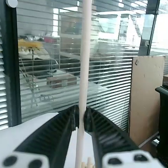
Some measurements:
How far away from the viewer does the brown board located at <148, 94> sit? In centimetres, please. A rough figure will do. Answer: Approximately 118 centimetres.
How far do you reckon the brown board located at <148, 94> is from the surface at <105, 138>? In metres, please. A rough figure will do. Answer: It comes to 1.18 metres.
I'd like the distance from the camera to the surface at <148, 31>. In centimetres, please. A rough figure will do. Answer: 111 centimetres from the camera.
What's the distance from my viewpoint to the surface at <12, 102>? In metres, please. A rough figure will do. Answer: It's about 0.60 metres away.
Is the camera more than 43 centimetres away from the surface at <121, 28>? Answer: Yes.
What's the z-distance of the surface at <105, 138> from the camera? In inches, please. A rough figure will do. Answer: About 4 inches.
